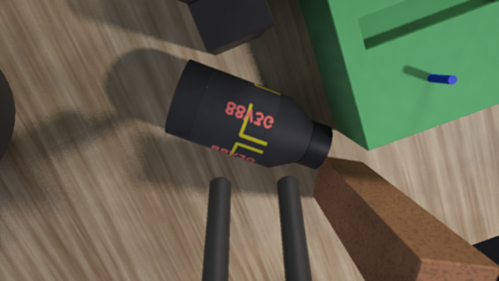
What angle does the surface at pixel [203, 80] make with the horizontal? 42°
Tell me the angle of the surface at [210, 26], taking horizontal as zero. 0°
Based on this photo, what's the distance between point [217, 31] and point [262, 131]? 6.5 centimeters
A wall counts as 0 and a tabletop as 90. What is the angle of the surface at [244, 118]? 79°
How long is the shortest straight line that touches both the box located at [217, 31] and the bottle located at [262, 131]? 0.7 centimeters
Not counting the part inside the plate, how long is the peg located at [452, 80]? 1.7 centimeters
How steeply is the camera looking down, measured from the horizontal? 75°
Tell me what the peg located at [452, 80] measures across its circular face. 0.4 centimeters
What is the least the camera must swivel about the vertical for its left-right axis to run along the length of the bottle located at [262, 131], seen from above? 21°
